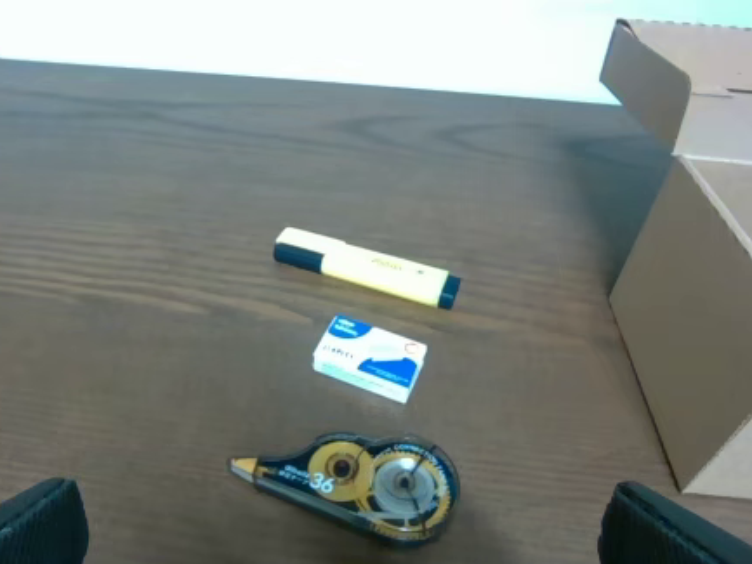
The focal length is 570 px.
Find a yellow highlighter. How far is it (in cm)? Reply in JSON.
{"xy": [306, 250], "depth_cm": 35.0}
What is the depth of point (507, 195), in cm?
43.5
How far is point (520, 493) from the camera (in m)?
0.253
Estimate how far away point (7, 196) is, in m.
0.405
